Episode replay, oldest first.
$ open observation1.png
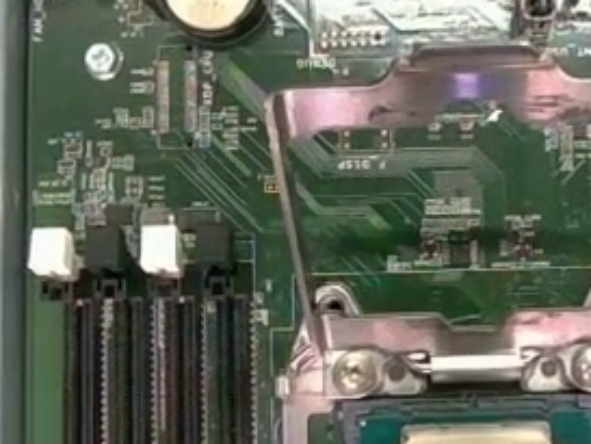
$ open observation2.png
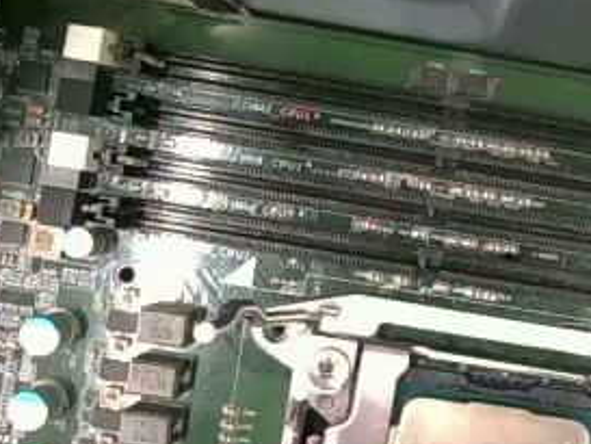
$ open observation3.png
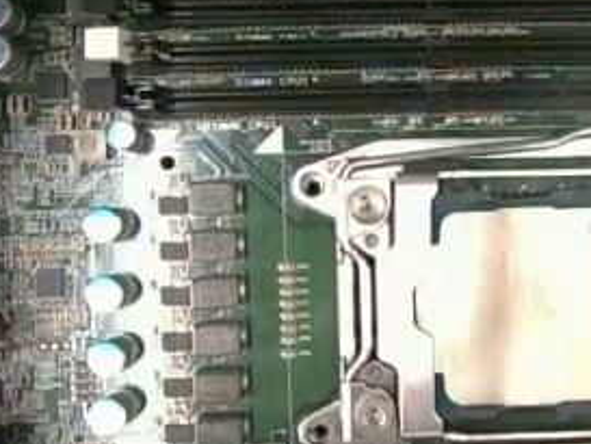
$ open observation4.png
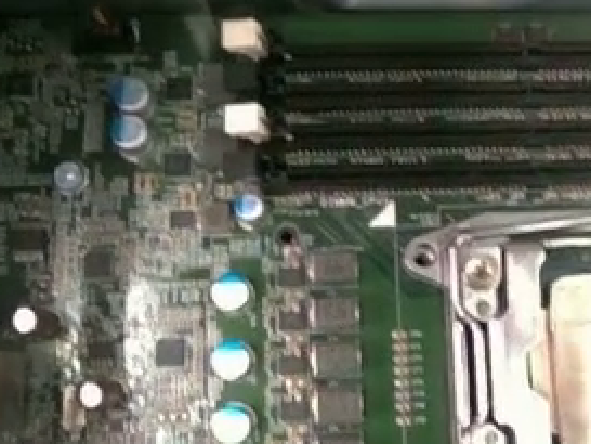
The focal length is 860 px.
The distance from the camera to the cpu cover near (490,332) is 19.4cm.
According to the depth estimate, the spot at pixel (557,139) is 20.5cm from the camera.
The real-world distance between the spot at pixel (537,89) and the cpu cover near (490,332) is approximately 6.2cm.
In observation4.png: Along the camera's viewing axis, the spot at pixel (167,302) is 20.4cm out.
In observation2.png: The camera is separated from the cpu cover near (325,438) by 17.2cm.
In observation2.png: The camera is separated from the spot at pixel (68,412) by 18.5cm.
